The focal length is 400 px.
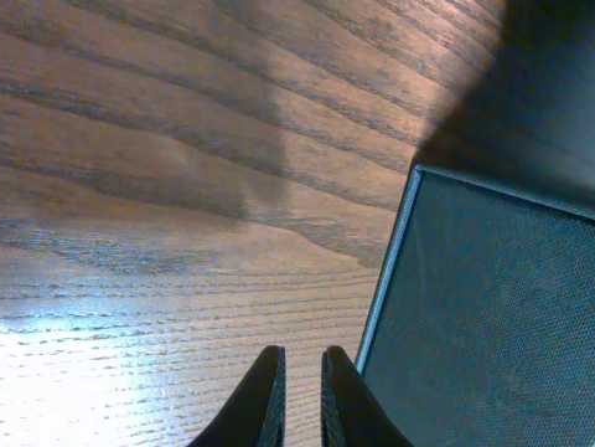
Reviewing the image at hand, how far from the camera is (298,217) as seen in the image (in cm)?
12.8

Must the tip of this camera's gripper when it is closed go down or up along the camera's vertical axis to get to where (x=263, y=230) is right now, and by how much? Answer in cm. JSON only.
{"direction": "up", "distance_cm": 3.2}

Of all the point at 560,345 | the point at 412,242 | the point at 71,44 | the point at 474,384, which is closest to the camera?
the point at 71,44

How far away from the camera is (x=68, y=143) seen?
89mm

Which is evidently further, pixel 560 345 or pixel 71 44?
pixel 560 345

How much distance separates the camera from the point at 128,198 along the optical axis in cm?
10.0

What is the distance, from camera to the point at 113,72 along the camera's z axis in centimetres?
8.9

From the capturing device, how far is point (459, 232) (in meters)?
0.131

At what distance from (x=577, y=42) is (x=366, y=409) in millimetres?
191

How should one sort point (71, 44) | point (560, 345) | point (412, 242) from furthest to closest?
point (412, 242)
point (560, 345)
point (71, 44)

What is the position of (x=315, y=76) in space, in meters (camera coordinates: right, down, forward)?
(0.005, -0.042, 0.114)

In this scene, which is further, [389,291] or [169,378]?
[389,291]

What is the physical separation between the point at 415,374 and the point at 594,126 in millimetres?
166

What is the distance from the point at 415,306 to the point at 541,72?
113 mm

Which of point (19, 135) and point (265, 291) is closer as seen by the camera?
point (19, 135)

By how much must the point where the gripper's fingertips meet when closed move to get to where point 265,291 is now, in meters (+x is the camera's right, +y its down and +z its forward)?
(-0.010, -0.012, 0.036)

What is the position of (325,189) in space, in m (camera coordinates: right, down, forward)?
(0.009, -0.011, 0.130)

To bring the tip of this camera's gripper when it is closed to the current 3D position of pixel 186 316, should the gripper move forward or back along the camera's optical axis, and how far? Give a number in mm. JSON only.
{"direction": "forward", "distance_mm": 24}

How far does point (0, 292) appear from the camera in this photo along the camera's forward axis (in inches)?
3.62

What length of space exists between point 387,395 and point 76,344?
0.111m

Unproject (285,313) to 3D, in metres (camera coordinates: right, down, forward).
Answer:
(-0.004, 0.031, 0.140)

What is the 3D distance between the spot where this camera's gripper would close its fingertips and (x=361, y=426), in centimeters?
3.8

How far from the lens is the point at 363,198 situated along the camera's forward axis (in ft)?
0.459

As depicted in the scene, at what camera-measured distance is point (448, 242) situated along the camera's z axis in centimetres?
13.5

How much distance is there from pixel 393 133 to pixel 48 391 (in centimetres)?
12.8

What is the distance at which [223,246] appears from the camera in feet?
0.387

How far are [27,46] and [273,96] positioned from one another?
0.056m
